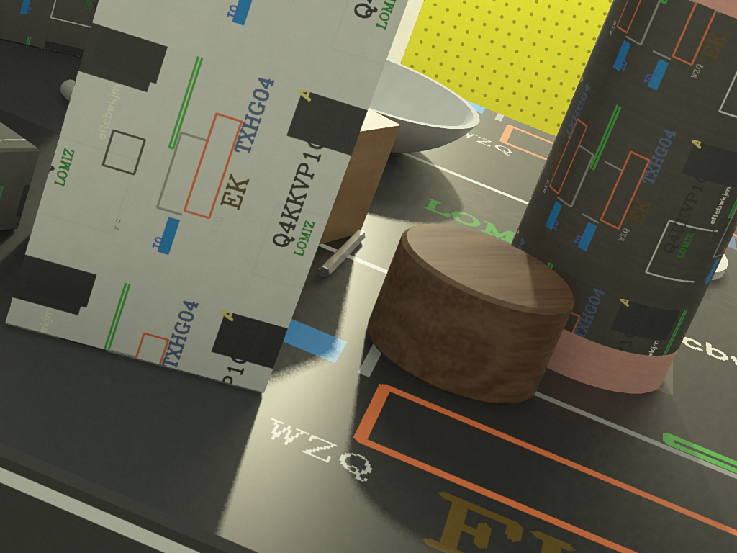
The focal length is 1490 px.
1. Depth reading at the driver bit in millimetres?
518 millimetres
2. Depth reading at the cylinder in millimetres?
442 millimetres
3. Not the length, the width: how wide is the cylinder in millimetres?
57 millimetres
